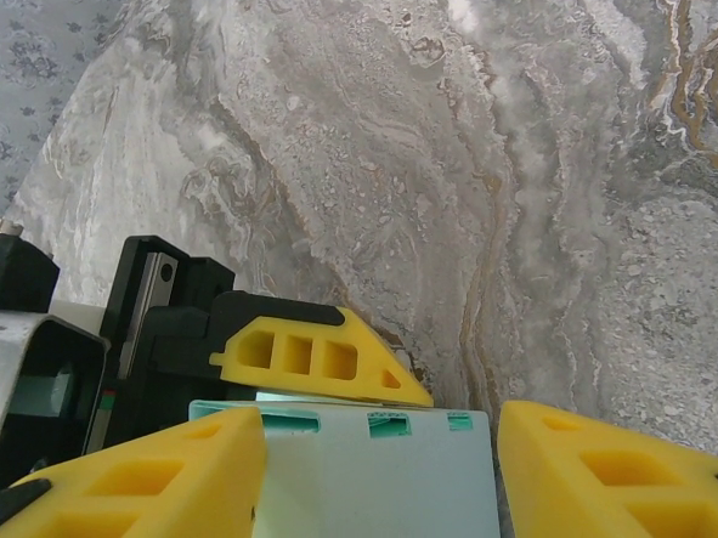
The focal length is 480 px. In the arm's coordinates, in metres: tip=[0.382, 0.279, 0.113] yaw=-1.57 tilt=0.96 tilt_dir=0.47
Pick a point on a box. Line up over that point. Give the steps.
Box: at (363, 476)
Where the gripper would land: (528, 428)
Offset right in the image ≈ -0.016 m
Offset up in the image ≈ -0.011 m
Image right, in the arm's axes = (cos(yaw), sin(yaw)) = (cos(-1.57), sin(-1.57)) = (0.001, -1.000)
Image up, in the arm's axes = (-sin(yaw), cos(yaw)) = (1.000, 0.001)
Move = offset right · image right + offset up · image up = -0.016 · (0.001, -1.000) + (-0.011) · (1.000, 0.001) = (-0.011, 0.016) m
New position = tip + move = (0.382, 0.279) + (-0.011, 0.016) = (0.371, 0.295) m
Distance to move = √((-0.011)² + 0.016²) = 0.019 m
Lined up before moving (within 0.02 m)? 0.019 < 0.02, so yes
